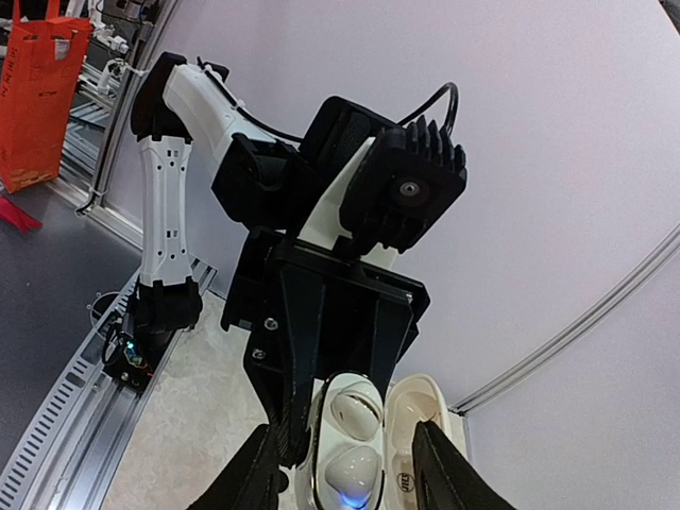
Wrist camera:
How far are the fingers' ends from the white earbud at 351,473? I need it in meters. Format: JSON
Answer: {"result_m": 0.010}
